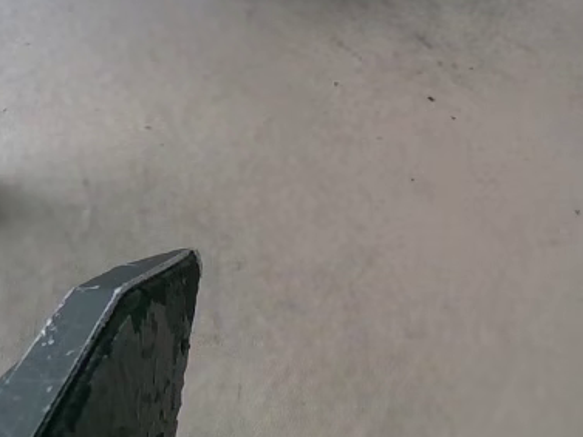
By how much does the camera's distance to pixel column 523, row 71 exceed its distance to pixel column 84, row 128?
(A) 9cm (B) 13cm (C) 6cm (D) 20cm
C
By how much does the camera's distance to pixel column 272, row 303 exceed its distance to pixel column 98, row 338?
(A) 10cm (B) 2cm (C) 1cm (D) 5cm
A
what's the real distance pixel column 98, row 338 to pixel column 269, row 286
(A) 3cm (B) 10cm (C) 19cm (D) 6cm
B
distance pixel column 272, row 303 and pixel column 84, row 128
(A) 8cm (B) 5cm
A
